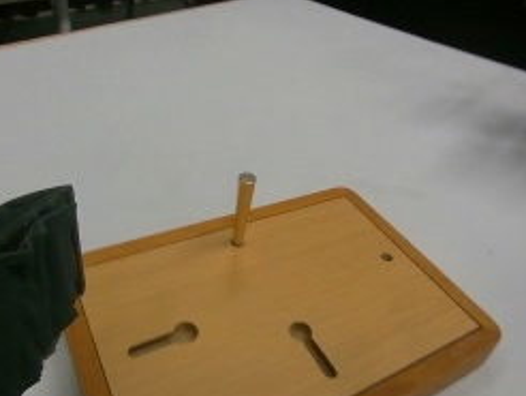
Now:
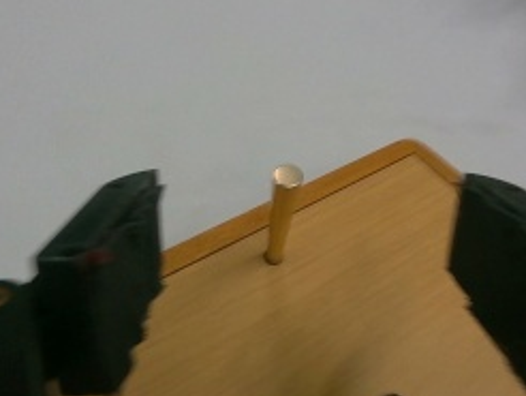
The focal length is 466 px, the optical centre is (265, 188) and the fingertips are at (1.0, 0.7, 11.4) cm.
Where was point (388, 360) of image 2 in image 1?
[303, 304]
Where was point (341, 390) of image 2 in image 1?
[267, 316]
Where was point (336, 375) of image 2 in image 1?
[266, 308]
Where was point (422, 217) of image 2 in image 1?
[342, 232]
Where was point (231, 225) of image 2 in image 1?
[213, 222]
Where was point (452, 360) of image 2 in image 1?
[345, 309]
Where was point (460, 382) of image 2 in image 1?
[348, 321]
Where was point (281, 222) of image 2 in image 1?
[243, 214]
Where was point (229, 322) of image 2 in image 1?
[202, 273]
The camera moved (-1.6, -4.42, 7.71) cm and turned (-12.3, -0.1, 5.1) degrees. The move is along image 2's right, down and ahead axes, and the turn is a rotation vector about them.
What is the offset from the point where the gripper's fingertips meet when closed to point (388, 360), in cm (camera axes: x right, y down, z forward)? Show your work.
Match in image 1: (303, 304)
Lens distortion: small
Corrected for the turn = (303, 304) rotated by (12.3, 0.1, -5.1) degrees = (308, 198)
Shift in y = 198 - 360 = -162 px
Pixels from centre = 198 - 188 = 10 px
Depth = (focal length * move down - pixels from centre * move ahead) / shift = (466 * (-4.42) - 10 * 7.71) / (-162) = (-2059.72 - 77.1) / (-162) = -2136.82 / (-162) = 13.2 cm
Right of the camera = (x - centre x) * depth / focal length = (388 - 265) * 13.2 / 466 = 3.5 cm
Down from the camera = (y - centre y) * depth / focal length = (360 - 188) * 13.2 / 466 = 4.9 cm
From the fingertips = (right, down, depth) - fingertips = (3.5, 4.9, 13.2) - (1.0, 0.7, 11.4) = (2.5, 4.2, 1.8) cm
Would closing now pinch that exact spot? no
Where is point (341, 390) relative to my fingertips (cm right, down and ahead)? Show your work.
Match in image 1: (267, 316)
Lens distortion: small
Corrected for the turn = (267, 316) rotated by (12.3, 0.1, -5.1) degrees = (274, 212)
Shift in y = 212 - 390 = -178 px
Pixels from centre = 212 - 188 = 24 px
Depth = (focal length * move down - pixels from centre * move ahead) / shift = (466 * (-4.42) - 24 * 7.71) / (-178) = (-2059.72 - 185.04) / (-178) = -2244.76 / (-178) = 12.6 cm
Right of the camera = (x - centre x) * depth / focal length = (341 - 265) * 12.6 / 466 = 2.1 cm
Down from the camera = (y - centre y) * depth / focal length = (390 - 188) * 12.6 / 466 = 5.5 cm
From the fingertips = (right, down, depth) - fingertips = (2.1, 5.5, 12.6) - (1.0, 0.7, 11.4) = (1.1, 4.8, 1.2) cm
Would closing now pinch that exact spot? no
